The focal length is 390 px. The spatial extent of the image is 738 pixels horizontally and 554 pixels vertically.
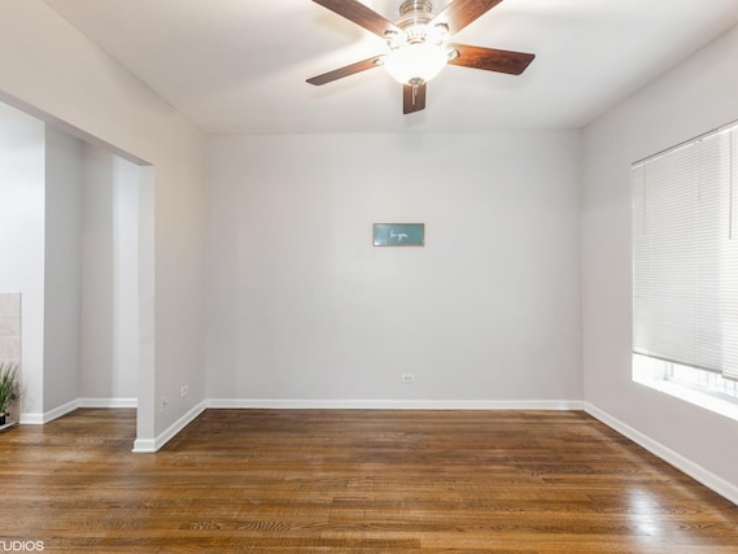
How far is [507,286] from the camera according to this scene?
4.06m

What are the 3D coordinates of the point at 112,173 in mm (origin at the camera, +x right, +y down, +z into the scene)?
(-2768, -1118, 4066)

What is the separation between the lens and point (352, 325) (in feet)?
13.3

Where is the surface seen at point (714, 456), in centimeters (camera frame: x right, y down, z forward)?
(219, 114, 254)

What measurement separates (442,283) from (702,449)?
2.28 m

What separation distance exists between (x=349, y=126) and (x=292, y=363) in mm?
2491

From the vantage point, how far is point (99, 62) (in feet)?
8.04

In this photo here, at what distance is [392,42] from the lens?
74.3 inches

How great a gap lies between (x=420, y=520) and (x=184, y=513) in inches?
53.8

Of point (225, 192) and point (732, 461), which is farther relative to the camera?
point (225, 192)

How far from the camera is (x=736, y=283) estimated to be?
2.41m

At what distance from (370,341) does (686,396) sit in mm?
2559

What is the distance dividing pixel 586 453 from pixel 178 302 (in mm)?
3620

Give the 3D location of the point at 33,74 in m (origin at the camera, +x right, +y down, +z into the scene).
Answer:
(-1.77, -1.06, 1.97)

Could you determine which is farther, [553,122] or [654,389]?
[553,122]

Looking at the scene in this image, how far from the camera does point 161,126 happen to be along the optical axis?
10.4 ft

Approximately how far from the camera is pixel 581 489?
2.54m

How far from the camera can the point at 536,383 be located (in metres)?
4.06

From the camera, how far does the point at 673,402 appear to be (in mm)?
2871

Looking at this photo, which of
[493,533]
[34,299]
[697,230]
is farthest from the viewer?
[34,299]

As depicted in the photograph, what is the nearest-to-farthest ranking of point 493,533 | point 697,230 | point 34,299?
point 493,533
point 697,230
point 34,299

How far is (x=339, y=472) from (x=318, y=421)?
1.01 metres

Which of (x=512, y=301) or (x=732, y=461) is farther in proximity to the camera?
(x=512, y=301)
